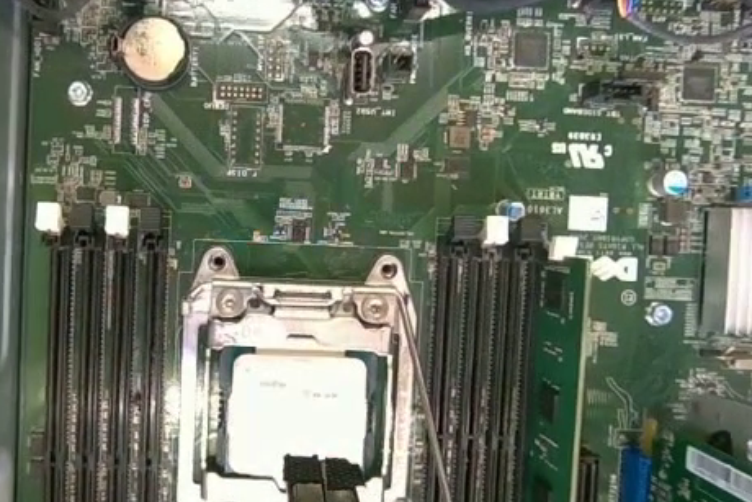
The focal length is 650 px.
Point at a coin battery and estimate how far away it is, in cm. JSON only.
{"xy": [154, 49], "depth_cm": 20.5}
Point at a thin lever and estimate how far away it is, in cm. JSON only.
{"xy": [425, 407], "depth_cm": 21.5}
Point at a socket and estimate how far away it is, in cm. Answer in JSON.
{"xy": [295, 308], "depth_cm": 21.0}
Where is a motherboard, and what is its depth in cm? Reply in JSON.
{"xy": [304, 129], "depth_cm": 21.4}
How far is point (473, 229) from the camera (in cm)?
19.8
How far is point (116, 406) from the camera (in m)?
0.212
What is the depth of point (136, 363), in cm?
21.2
